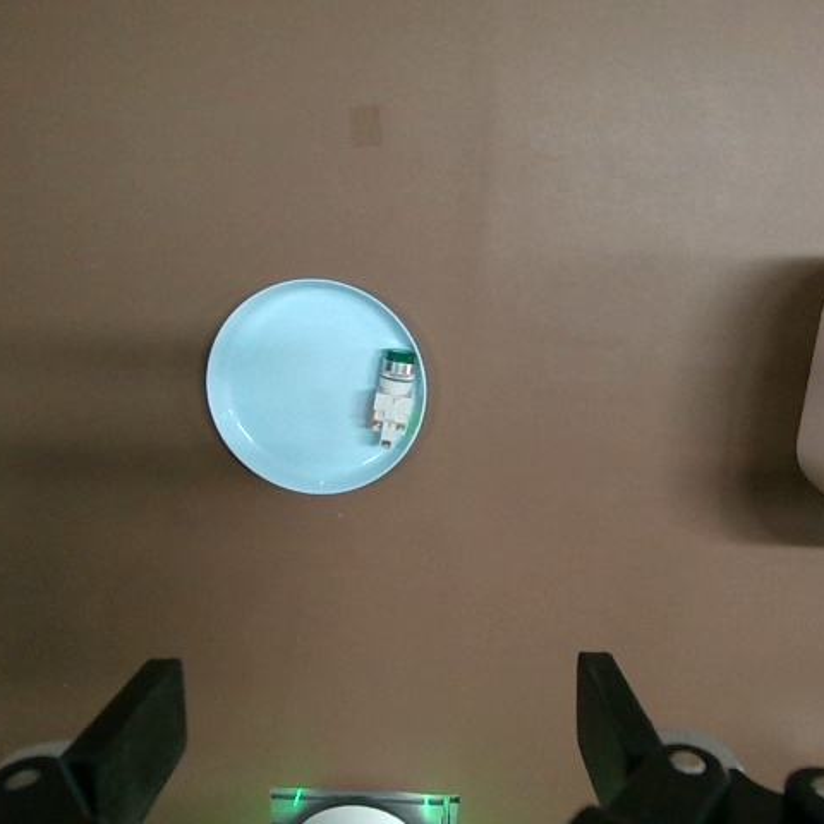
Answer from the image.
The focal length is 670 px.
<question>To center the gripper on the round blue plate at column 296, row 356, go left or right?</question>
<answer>left</answer>
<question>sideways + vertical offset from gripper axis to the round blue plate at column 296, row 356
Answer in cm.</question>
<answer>left by 10.1 centimeters, then up by 8.0 centimeters</answer>
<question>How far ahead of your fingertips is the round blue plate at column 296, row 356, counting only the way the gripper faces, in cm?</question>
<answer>41.0 centimeters</answer>
